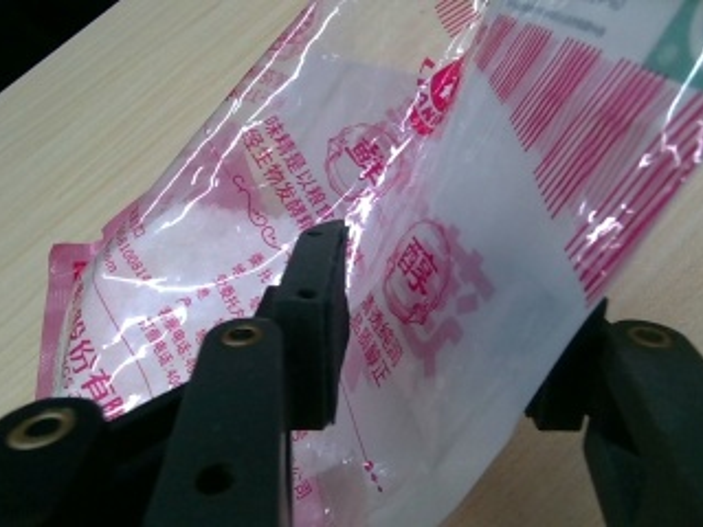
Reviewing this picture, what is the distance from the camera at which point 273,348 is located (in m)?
0.073

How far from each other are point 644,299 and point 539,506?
5.8 cm

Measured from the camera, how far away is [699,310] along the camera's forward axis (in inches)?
4.38

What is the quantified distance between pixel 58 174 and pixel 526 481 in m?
0.280

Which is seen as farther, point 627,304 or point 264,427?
point 627,304

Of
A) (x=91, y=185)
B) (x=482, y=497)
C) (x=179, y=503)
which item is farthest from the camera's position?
(x=91, y=185)

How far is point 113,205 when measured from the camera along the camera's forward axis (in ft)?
0.783

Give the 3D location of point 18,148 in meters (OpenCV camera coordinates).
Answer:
(-0.207, -0.072, 0.311)

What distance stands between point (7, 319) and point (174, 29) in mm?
198

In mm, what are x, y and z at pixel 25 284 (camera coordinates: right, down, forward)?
(-153, 10, 235)

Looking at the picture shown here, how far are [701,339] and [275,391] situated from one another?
0.341 ft

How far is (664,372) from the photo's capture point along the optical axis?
60 millimetres

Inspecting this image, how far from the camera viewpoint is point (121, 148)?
0.262 meters

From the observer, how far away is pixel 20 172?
0.294 metres

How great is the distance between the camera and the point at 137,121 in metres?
0.269

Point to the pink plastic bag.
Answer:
(405,220)

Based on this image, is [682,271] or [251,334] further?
[682,271]

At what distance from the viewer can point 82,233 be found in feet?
0.779
